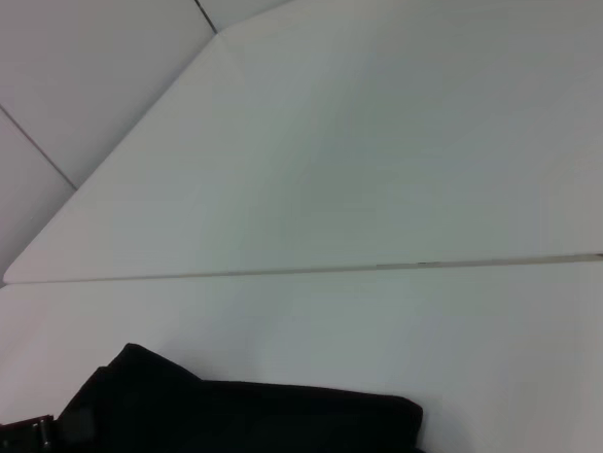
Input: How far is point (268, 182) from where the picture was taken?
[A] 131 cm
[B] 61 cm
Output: B
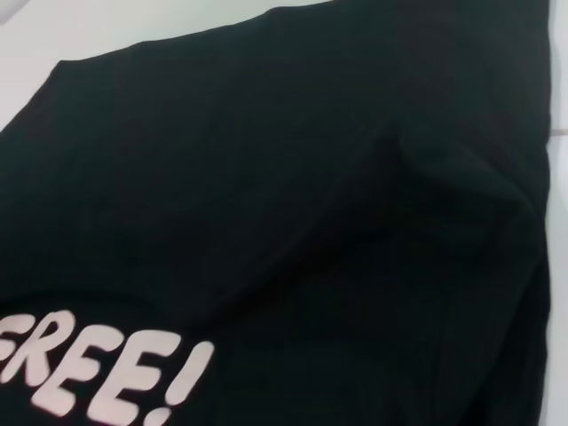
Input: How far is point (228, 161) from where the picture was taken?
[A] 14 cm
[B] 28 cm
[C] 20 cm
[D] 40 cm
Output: D
